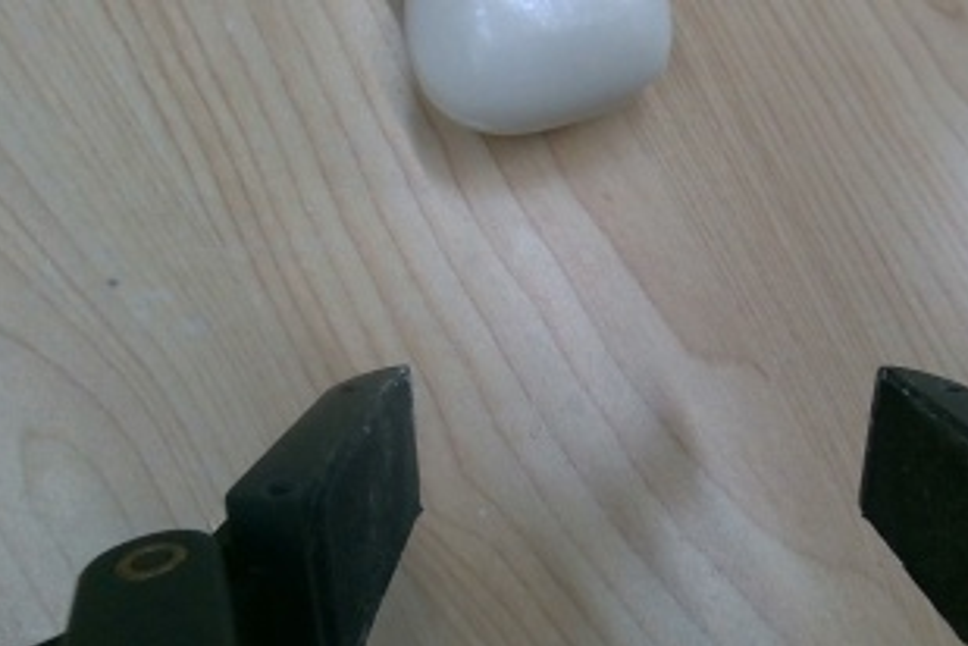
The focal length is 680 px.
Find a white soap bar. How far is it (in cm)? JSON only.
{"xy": [527, 64], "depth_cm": 12.2}
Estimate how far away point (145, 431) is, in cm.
12.4
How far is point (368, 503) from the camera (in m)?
0.08
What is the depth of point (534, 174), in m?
0.14
